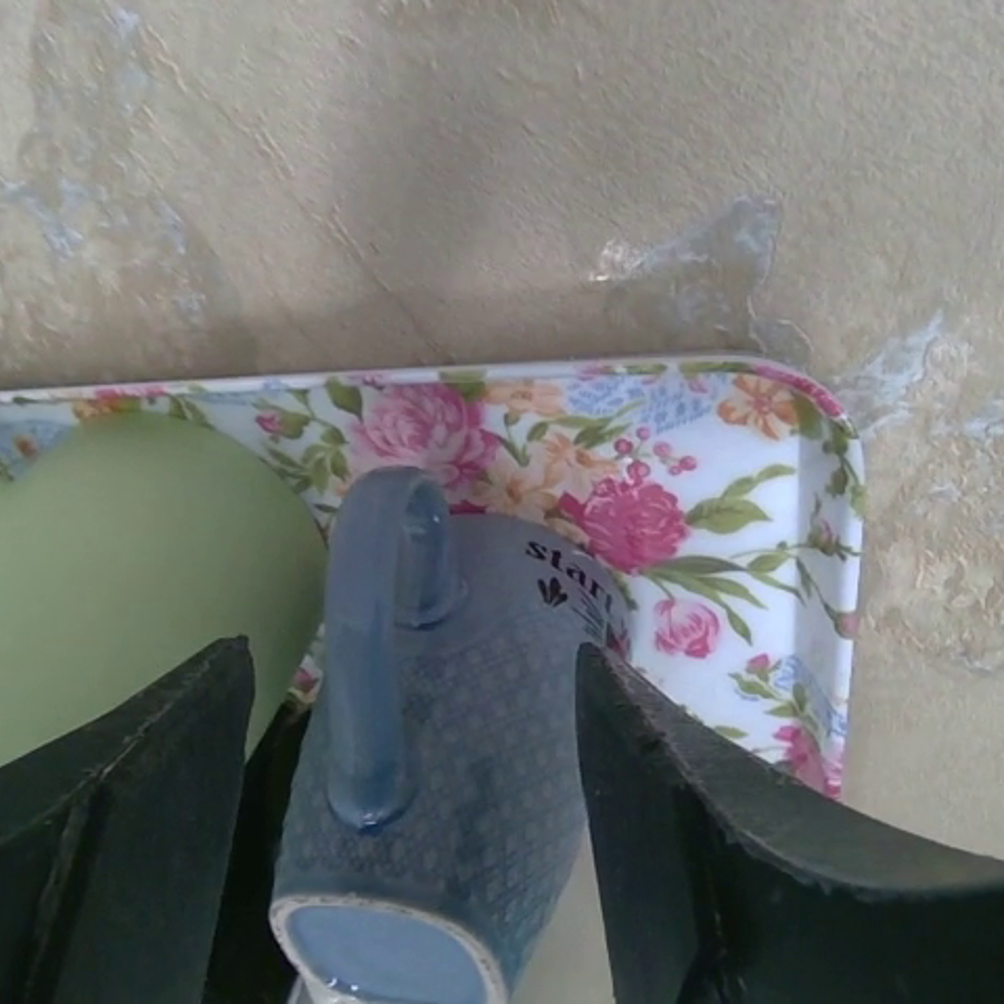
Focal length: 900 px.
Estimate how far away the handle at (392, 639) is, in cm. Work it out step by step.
Physical span: about 6.3 cm
Opposite edges: (383, 822), (401, 467)
Span in pixels = sqrt((401 - 383)^2 + (822 - 467)^2) = 355 px
Depth = focal length * physical span / span in pixels = 900 * 6.3 / 355 = 16.0 cm
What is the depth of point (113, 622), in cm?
17.1
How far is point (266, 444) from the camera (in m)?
0.21
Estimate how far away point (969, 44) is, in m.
0.13
